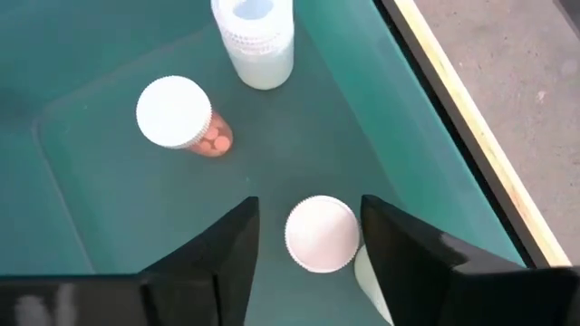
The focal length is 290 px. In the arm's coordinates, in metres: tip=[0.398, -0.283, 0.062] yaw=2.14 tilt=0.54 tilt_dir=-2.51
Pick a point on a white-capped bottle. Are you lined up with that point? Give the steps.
White-capped bottle: at (321, 233)
Going straight down, the gripper lands at: (316, 210)
Error right in the image ≈ 0.001 m
Error up in the image ≈ -0.008 m
Image right, in the arm's axes = (cos(yaw), sin(yaw)) = (cos(2.14), sin(2.14)) = (-0.539, 0.842)
Image up, in the arm's axes = (-sin(yaw), cos(yaw)) = (-0.842, -0.539)
Move = error right × image right + error up × image up = 0.001 × (-0.539, 0.842) + (-0.008) × (-0.842, -0.539) = (0.006, 0.005) m
Goal = tip + move = (0.398, -0.283) + (0.006, 0.005) = (0.404, -0.278) m
Distance to move = √(0.006² + 0.005²) = 0.008 m
Lined up (within 0.02 m)? 0.008 < 0.02, so yes
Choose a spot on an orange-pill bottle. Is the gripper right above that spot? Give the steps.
Orange-pill bottle: at (181, 115)
Going straight down, the gripper lands at: (316, 210)
Error right in the image ≈ -0.050 m
Error up in the image ≈ 0.035 m
Image right, in the arm's axes = (cos(yaw), sin(yaw)) = (cos(2.14), sin(2.14)) = (-0.539, 0.842)
Image up, in the arm's axes = (-sin(yaw), cos(yaw)) = (-0.842, -0.539)
Move = error right × image right + error up × image up = -0.050 × (-0.539, 0.842) + 0.035 × (-0.842, -0.539) = (-0.003, -0.061) m
Goal = tip + move = (0.398, -0.283) + (-0.003, -0.061) = (0.395, -0.344) m
Distance to move = √((-0.003)² + (-0.061)²) = 0.061 m
Lined up (within 0.02 m)? 0.061 ≥ 0.02, so no
